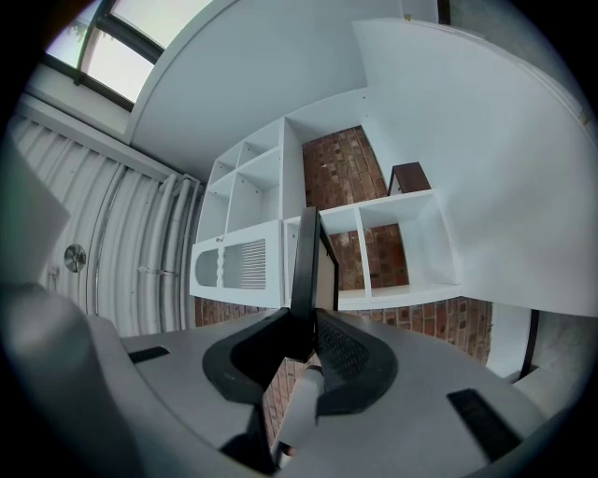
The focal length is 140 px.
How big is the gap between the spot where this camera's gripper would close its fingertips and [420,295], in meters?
0.363

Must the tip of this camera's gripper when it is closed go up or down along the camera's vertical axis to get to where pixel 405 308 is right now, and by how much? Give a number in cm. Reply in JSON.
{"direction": "down", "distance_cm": 26.3}

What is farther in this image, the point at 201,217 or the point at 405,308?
the point at 201,217

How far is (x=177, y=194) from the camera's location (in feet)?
4.276

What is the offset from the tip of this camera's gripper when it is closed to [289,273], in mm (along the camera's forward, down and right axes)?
(353, 62, -33)

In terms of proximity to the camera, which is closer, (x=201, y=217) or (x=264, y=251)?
(x=264, y=251)

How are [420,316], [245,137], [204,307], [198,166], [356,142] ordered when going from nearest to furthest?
[420,316]
[356,142]
[245,137]
[204,307]
[198,166]

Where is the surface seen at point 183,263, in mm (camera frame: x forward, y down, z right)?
(1138, 247, -1150)

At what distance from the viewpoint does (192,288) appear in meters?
0.664

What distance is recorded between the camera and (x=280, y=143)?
0.636 metres

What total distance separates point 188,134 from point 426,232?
5.780ft

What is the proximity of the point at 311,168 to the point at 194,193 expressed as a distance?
4.429 ft

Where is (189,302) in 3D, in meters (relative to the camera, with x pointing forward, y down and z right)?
(1.135, 0.653, -1.133)

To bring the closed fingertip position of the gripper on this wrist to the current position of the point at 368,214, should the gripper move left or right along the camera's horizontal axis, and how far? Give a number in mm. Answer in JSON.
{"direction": "right", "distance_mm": 234}

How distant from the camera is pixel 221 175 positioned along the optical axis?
0.979m

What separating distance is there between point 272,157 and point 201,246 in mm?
629

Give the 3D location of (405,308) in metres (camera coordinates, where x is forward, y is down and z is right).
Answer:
(0.513, 0.317, 0.472)

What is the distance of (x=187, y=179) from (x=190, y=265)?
934mm

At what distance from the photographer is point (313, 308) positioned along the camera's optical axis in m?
0.105

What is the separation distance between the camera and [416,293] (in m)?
0.285

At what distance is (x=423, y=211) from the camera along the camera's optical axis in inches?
16.07

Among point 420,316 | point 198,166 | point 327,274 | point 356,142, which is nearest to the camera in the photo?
point 327,274

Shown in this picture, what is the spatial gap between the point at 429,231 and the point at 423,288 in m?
0.199

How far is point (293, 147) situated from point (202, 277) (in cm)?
90.2

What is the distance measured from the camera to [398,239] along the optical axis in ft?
1.945

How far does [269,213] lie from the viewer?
87.2 centimetres

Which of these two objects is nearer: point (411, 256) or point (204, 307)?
point (411, 256)
